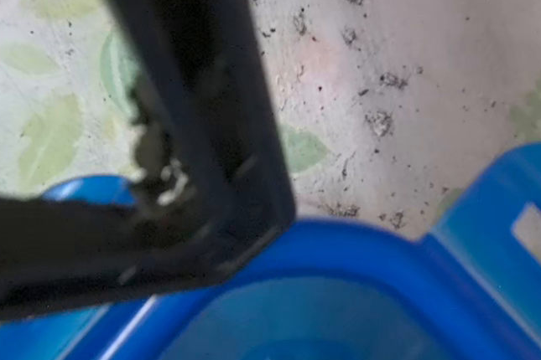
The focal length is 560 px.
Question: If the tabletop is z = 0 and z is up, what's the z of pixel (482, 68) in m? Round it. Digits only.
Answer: 0.00

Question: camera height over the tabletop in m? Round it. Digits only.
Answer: 0.23

